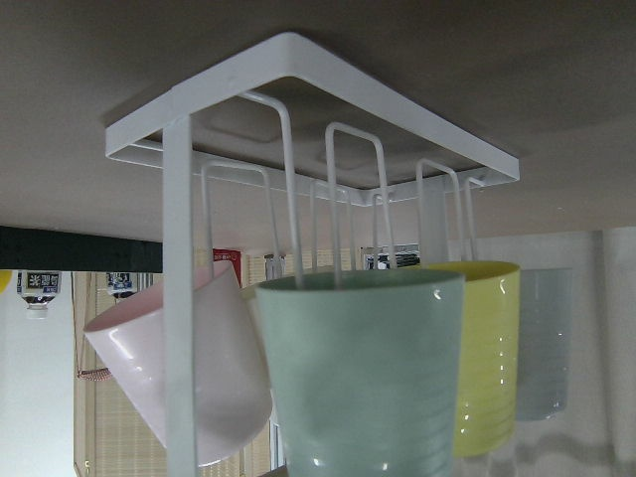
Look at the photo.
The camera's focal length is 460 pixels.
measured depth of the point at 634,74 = 18.6 centimetres.
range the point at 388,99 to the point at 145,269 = 56.4 centimetres.
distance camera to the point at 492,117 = 22.9 centimetres.
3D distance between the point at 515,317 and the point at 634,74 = 11.1 centimetres.
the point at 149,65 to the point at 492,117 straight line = 16.0 centimetres.
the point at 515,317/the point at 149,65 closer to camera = The point at 149,65.
